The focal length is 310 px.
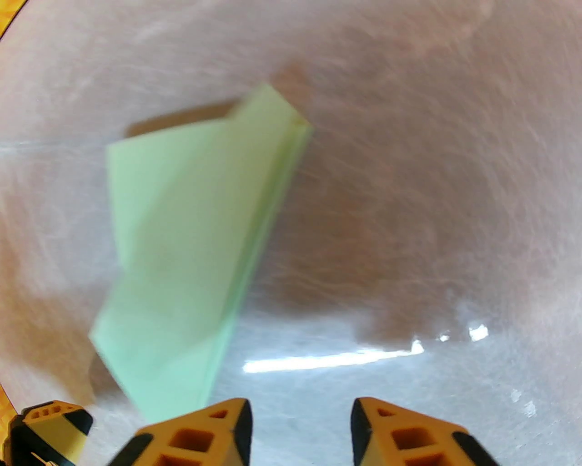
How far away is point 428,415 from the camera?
109mm

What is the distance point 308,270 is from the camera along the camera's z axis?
0.335 ft

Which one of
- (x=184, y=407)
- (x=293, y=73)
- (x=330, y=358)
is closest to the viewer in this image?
(x=293, y=73)

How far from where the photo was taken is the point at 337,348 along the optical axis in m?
0.107

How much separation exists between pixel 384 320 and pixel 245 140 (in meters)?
0.077

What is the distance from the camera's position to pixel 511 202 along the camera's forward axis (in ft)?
0.274

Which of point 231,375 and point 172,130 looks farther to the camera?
point 231,375

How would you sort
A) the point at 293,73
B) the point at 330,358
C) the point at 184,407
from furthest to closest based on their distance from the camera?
1. the point at 184,407
2. the point at 330,358
3. the point at 293,73

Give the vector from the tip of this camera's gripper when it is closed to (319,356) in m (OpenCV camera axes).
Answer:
(0.006, -0.010, 0.020)

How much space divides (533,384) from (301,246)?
12.5cm

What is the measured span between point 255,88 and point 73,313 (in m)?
0.150

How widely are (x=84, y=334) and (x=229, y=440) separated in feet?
0.419

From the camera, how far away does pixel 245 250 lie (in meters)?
0.105

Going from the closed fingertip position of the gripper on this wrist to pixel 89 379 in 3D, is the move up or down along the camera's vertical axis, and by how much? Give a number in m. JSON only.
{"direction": "down", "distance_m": 0.033}

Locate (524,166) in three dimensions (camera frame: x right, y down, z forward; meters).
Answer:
(0.079, -0.029, 0.079)

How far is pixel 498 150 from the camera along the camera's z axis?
81 mm

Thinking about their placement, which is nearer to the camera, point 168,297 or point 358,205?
point 358,205

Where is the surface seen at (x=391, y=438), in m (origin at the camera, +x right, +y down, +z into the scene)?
(0.025, 0.049, 0.066)

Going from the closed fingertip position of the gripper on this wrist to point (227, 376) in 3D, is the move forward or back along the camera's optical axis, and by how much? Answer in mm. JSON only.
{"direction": "forward", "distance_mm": 31}

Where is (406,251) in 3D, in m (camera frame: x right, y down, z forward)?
(0.035, 0.000, 0.095)

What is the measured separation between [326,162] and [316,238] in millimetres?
25

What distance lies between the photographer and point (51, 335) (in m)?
0.146

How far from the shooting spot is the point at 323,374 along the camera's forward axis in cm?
11.1

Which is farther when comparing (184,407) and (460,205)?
(184,407)

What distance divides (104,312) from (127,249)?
43mm

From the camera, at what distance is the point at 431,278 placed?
0.095 metres

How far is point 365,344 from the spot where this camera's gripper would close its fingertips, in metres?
0.031
